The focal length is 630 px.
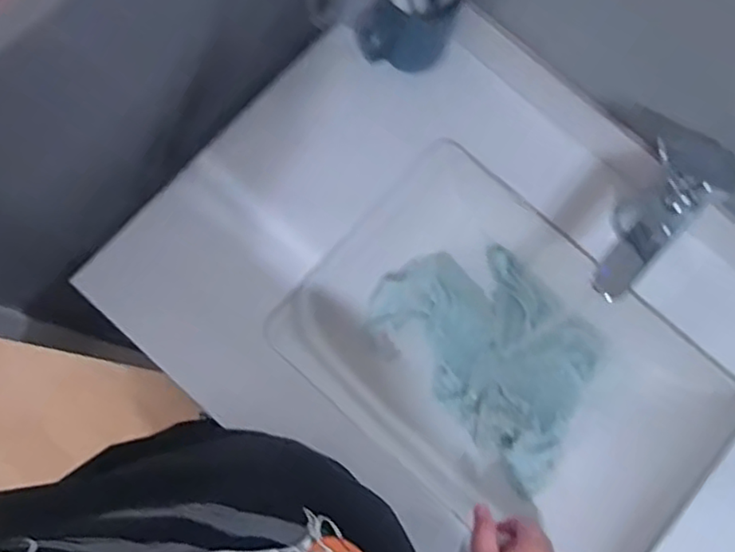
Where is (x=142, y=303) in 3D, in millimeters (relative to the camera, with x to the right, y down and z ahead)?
(-231, 28, 650)

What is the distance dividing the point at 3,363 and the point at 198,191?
30.74 inches

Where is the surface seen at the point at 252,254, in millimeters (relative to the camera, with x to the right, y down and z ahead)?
(-122, -23, 674)

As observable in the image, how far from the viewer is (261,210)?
68.3 cm

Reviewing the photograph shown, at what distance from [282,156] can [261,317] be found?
17.7cm

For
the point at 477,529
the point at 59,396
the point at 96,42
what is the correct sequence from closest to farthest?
1. the point at 96,42
2. the point at 477,529
3. the point at 59,396

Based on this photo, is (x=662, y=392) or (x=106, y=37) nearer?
(x=106, y=37)

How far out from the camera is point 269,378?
64.8 cm

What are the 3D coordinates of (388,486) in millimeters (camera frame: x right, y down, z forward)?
(21, 209, 628)

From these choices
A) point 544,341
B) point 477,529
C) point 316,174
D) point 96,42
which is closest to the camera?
point 96,42

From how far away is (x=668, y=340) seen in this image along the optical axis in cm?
73.3

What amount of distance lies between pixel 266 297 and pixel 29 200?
0.787ft

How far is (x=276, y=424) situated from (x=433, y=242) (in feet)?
0.988

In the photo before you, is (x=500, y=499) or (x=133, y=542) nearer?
(x=133, y=542)

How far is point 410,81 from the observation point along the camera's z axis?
0.698m

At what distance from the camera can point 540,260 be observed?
2.603 ft

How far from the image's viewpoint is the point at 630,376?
0.744 metres

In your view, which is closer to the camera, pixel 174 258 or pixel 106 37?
pixel 106 37

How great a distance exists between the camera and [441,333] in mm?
775

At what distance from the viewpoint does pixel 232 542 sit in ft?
1.071

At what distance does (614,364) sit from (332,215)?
382 millimetres

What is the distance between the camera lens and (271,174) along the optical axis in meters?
0.688

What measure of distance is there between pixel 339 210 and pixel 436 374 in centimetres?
23.3
